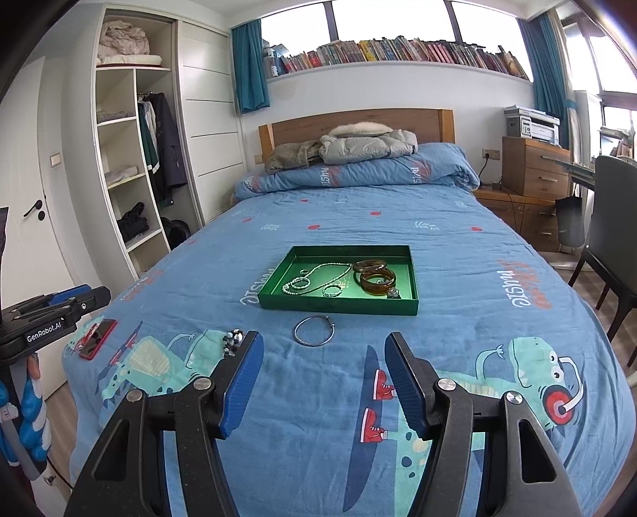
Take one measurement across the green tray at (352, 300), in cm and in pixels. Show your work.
Actual span ≈ 31.5 cm
Edge pixels: (268, 280), (415, 280)
Span in pixels = 415 - 268 = 147 px
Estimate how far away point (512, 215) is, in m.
1.33
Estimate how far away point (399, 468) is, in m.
0.20
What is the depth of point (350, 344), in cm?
37.2
